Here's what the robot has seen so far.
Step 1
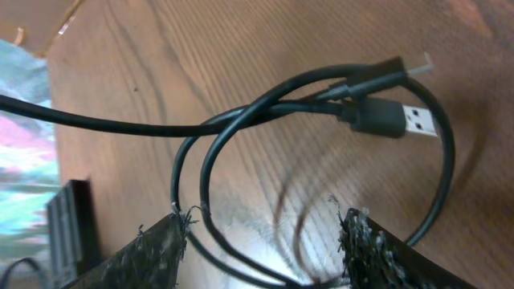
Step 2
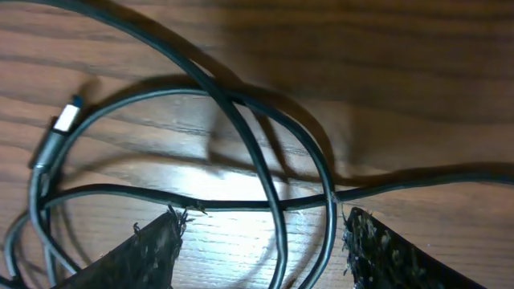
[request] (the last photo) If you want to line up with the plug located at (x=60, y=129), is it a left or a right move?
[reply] left
